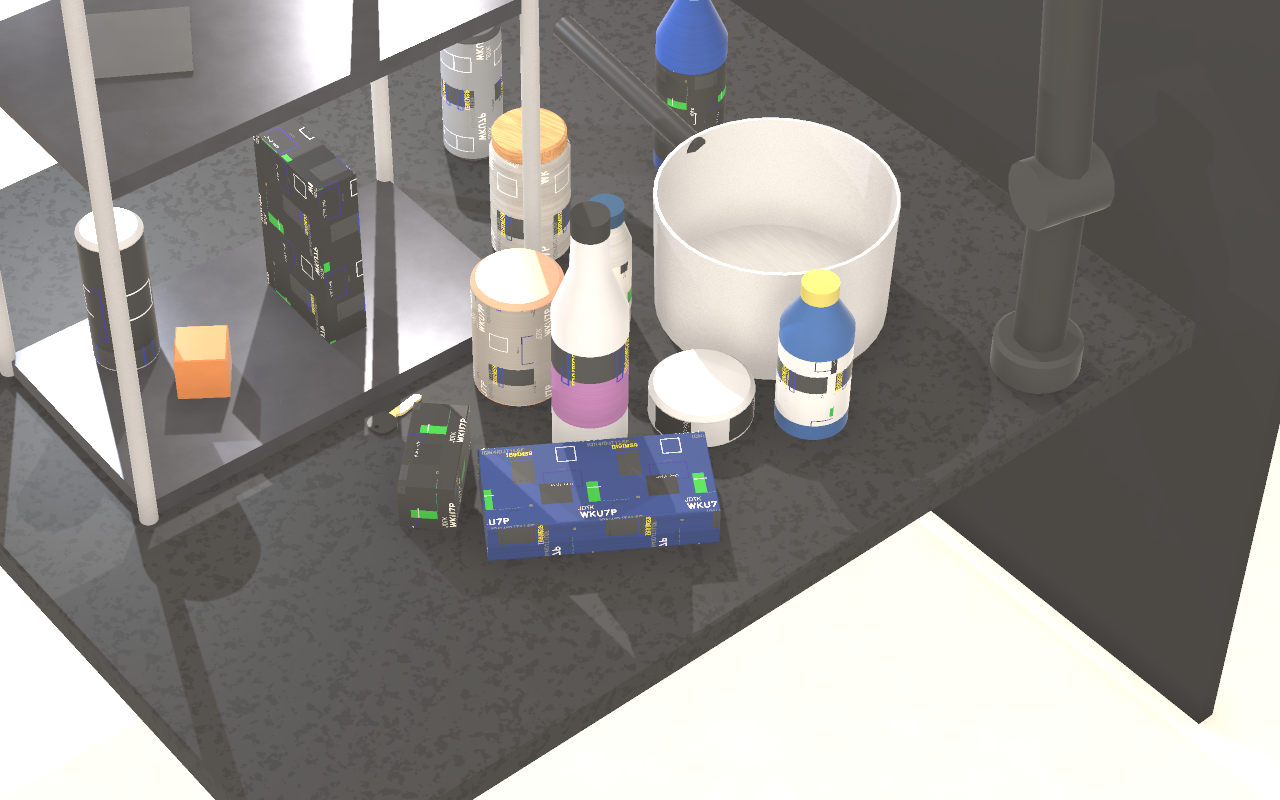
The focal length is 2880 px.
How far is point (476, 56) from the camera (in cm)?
244.8
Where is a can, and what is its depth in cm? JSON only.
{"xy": [471, 93], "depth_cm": 247.5}
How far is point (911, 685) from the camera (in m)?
2.888
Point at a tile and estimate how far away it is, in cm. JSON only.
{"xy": [140, 43], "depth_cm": 209.9}
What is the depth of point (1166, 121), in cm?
249.7
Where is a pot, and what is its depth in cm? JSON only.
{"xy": [756, 220], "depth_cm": 246.3}
